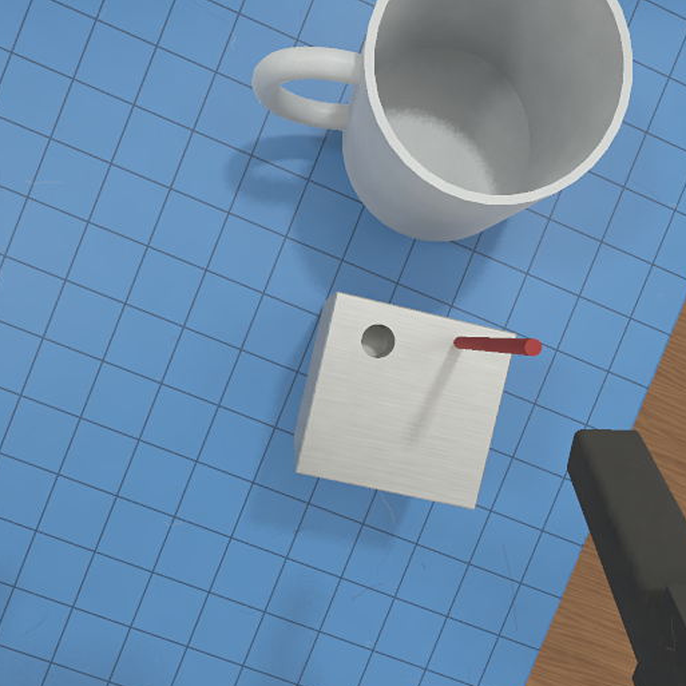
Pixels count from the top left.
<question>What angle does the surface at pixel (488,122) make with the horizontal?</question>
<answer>0°</answer>
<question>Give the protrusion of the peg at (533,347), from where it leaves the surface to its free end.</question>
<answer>7cm</answer>
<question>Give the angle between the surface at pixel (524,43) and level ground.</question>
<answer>90°</answer>
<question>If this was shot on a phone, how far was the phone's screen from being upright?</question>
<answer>85°</answer>
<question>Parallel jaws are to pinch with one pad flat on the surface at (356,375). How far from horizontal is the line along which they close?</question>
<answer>90°</answer>
